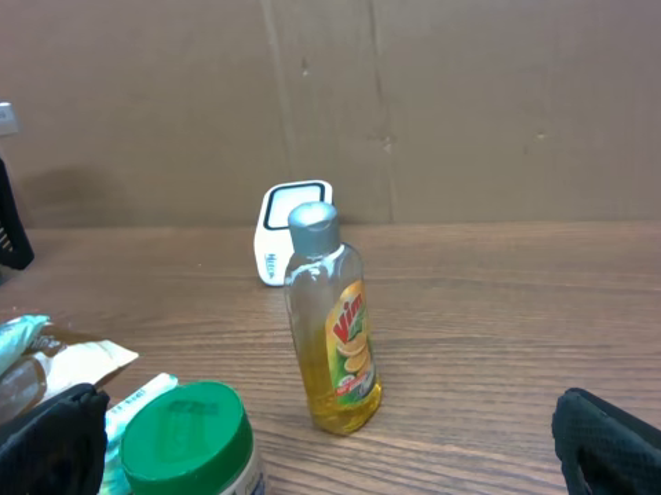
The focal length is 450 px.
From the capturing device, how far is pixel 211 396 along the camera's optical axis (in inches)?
10.07

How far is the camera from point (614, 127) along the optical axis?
0.504m

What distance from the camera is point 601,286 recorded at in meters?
0.428

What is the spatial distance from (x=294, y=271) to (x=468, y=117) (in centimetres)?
38.0

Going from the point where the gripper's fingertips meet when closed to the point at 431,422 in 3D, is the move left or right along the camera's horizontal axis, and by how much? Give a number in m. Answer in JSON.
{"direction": "right", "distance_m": 0.070}

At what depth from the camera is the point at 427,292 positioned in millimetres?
470

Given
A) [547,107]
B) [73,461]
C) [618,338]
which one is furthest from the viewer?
[547,107]

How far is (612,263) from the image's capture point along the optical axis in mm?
463

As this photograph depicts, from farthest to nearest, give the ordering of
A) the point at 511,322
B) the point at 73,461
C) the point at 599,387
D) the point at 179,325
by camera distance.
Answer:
1. the point at 179,325
2. the point at 511,322
3. the point at 599,387
4. the point at 73,461

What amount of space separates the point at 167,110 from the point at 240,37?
180 millimetres

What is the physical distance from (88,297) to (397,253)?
0.400 metres

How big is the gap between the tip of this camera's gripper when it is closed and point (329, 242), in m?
0.180

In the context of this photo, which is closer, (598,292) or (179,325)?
(598,292)

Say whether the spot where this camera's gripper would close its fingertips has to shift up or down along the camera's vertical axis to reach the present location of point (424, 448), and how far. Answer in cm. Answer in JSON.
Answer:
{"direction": "down", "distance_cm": 10.1}

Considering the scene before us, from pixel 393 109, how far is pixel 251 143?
22.4 cm

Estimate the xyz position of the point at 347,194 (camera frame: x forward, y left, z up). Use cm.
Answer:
(65.8, -2.6, 7.8)

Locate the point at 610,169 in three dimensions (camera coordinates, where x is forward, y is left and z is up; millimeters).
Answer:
(526, -338, 94)

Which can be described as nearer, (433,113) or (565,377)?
(565,377)

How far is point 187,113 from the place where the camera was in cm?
69.2

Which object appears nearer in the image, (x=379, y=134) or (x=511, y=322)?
(x=511, y=322)

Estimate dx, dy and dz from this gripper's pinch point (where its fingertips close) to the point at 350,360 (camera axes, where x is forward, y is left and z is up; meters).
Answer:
(0.205, -0.011, -0.042)

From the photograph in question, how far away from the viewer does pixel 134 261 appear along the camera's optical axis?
0.668 meters

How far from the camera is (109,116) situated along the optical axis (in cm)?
75.2

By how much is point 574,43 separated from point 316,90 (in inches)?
12.36

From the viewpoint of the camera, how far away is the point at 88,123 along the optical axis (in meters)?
0.775

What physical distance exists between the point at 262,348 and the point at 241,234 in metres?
0.305

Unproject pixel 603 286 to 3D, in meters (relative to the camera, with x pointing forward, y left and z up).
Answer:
(0.428, -0.268, -0.038)
